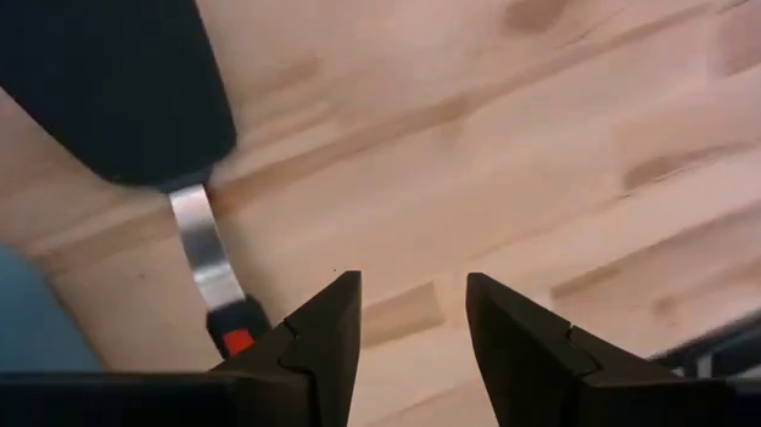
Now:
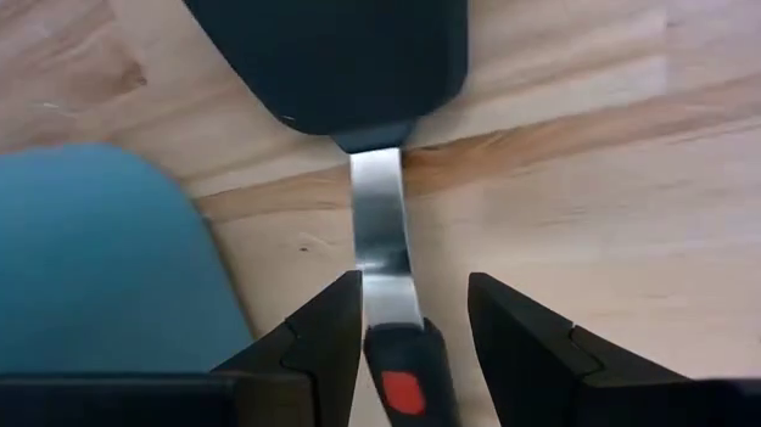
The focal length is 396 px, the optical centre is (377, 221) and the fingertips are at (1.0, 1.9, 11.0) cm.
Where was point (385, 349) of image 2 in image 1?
[222, 320]
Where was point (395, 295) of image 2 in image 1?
[223, 284]
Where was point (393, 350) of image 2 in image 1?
[228, 319]
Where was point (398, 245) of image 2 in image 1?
[219, 251]
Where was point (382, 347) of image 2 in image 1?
[220, 319]
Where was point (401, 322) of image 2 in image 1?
[231, 301]
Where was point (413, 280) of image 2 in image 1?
[233, 272]
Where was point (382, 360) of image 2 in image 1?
[221, 327]
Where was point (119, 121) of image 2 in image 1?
out of view
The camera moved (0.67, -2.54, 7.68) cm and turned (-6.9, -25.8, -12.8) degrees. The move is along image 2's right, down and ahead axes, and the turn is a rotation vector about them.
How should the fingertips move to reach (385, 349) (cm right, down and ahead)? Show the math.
Match in image 1: (222, 320)
Lens distortion: small
Corrected for the turn = (222, 320) rotated by (6.9, 25.8, 12.8) degrees = (396, 251)
Shift in y = 251 - 349 = -98 px
Pixels from centre = 251 - 221 = 30 px
Depth = (focal length * move down - pixels from centre * move ahead) / shift = (396 * (-2.54) - 30 * 7.68) / (-98) = (-1005.84 - 230.4) / (-98) = -1236.24 / (-98) = 12.6 cm
Right of the camera = (x - centre x) * depth / focal length = (385 - 377) * 12.6 / 396 = 0.3 cm
Down from the camera = (y - centre y) * depth / focal length = (349 - 221) * 12.6 / 396 = 4.1 cm
From the fingertips = (right, down, depth) - fingertips = (0.3, 4.1, 12.6) - (1.0, 1.9, 11.0) = (-0.7, 2.2, 1.6) cm
Would the fingertips close on that exact spot? no
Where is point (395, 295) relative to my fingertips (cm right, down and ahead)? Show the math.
Match in image 1: (223, 284)
Lens distortion: small
Corrected for the turn = (223, 284) rotated by (6.9, 25.8, 12.8) degrees = (404, 219)
Shift in y = 219 - 295 = -76 px
Pixels from centre = 219 - 221 = -2 px
Depth = (focal length * move down - pixels from centre * move ahead) / shift = (396 * (-2.54) - (-2) * 7.68) / (-76) = (-1005.84 - (-15.36)) / (-76) = -990.48 / (-76) = 13.0 cm
Right of the camera = (x - centre x) * depth / focal length = (395 - 377) * 13.0 / 396 = 0.6 cm
Down from the camera = (y - centre y) * depth / focal length = (295 - 221) * 13.0 / 396 = 2.4 cm
From the fingertips = (right, down, depth) - fingertips = (0.6, 2.4, 13.0) - (1.0, 1.9, 11.0) = (-0.4, 0.5, 2.0) cm
Would the fingertips close on that exact spot? no
